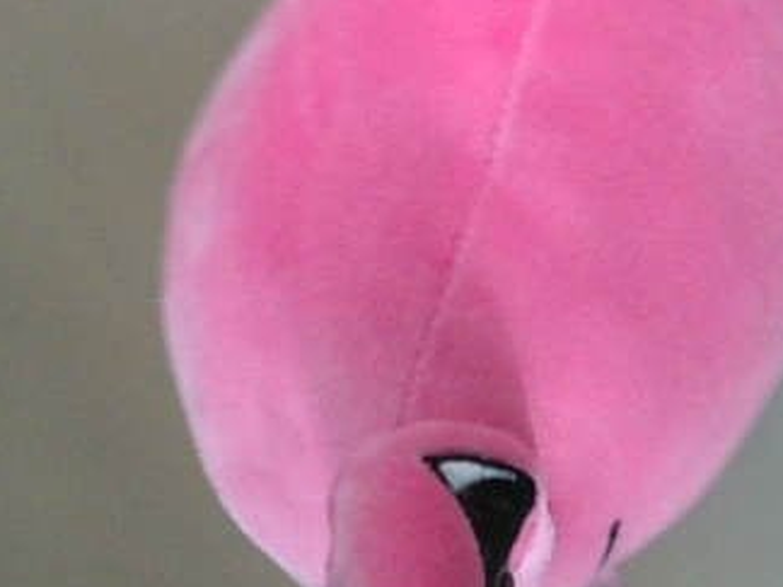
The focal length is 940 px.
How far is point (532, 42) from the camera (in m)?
0.176
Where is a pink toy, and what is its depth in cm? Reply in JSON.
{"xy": [506, 175], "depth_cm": 16.6}
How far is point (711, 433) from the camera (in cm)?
18.6
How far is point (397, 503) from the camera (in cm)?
13.1
